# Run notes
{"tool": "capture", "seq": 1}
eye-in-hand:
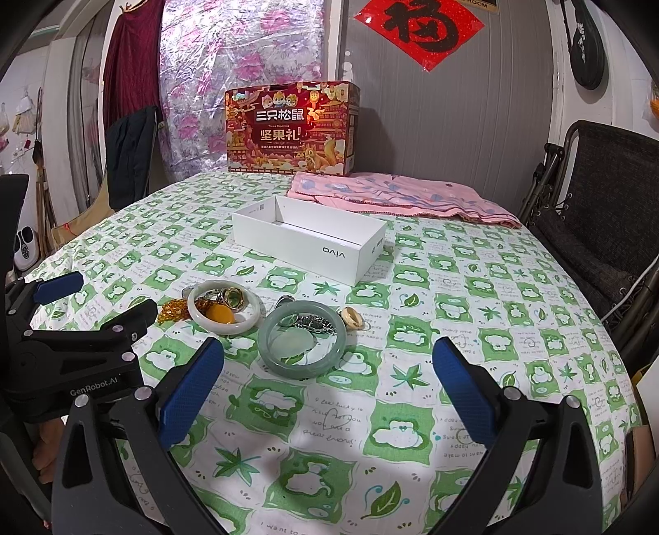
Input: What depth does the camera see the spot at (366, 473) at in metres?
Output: 0.114 m
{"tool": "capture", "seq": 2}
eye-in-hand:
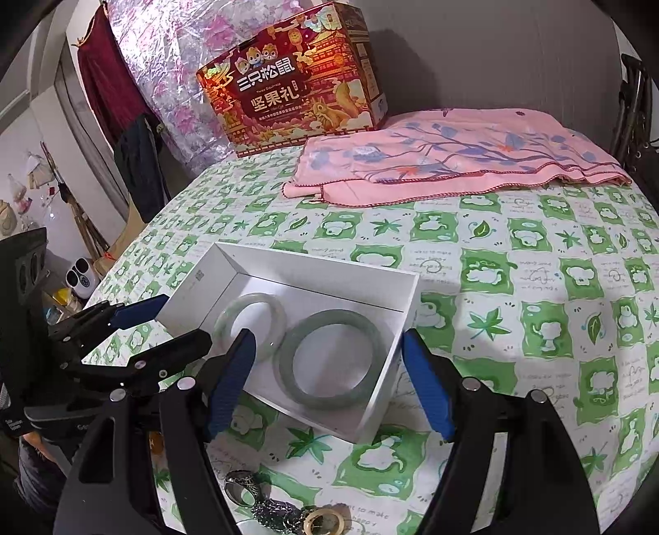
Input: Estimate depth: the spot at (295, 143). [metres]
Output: 0.520 m
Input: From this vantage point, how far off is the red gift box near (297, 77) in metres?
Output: 0.387 m
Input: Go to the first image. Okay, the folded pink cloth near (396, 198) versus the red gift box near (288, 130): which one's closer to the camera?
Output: the folded pink cloth
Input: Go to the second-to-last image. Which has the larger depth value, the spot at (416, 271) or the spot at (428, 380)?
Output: the spot at (416, 271)
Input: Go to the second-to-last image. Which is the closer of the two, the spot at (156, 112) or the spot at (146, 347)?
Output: the spot at (146, 347)
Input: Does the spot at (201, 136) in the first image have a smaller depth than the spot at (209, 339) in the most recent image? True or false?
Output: false
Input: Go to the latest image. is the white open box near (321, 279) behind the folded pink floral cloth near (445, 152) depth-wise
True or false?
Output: false
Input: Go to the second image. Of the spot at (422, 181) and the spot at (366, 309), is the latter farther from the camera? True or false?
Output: false
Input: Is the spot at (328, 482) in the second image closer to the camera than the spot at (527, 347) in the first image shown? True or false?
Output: true
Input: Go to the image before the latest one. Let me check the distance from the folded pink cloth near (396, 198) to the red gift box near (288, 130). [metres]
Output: 0.372 m
